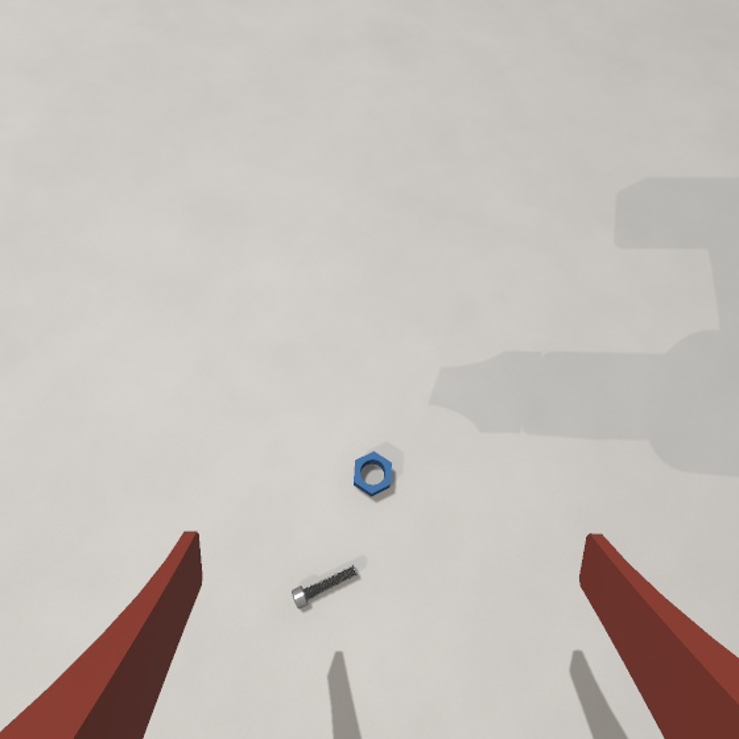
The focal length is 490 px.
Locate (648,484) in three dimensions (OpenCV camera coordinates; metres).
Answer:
(0.126, 0.052, 0.221)

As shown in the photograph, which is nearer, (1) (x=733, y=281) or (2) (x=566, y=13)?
(1) (x=733, y=281)

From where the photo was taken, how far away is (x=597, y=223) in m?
0.28

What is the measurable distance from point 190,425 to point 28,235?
0.15 metres

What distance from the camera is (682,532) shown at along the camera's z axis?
0.21 metres

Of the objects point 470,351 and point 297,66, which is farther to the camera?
point 297,66

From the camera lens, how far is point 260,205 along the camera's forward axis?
281mm

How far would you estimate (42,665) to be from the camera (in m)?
0.19

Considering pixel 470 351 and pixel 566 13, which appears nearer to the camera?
pixel 470 351

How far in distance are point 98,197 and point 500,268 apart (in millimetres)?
231

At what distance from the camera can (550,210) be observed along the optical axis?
28.6cm

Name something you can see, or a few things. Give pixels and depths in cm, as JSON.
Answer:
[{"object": "bolt", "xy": [320, 587], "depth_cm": 19.5}, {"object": "nut", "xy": [382, 463], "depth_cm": 21.3}]

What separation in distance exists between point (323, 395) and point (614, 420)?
13.9cm

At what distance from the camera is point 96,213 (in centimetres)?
27.5

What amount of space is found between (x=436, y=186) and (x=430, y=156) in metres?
0.03

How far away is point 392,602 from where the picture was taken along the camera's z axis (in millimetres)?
198

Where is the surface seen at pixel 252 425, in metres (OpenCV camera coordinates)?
(-0.054, 0.026, 0.227)

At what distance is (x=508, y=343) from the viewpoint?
249 mm
